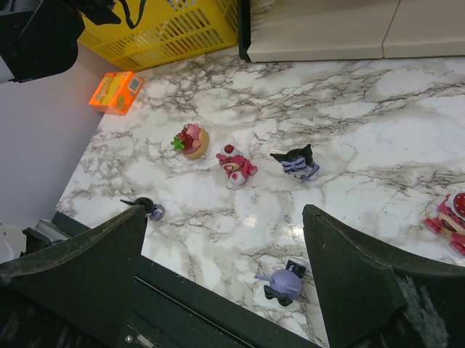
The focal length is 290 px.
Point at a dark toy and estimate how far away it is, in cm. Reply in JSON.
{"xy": [285, 286], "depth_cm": 30.1}
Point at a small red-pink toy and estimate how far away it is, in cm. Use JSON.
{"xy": [445, 221], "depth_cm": 24.7}
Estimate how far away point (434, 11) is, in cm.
35.1
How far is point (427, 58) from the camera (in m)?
0.359
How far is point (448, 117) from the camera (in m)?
0.319
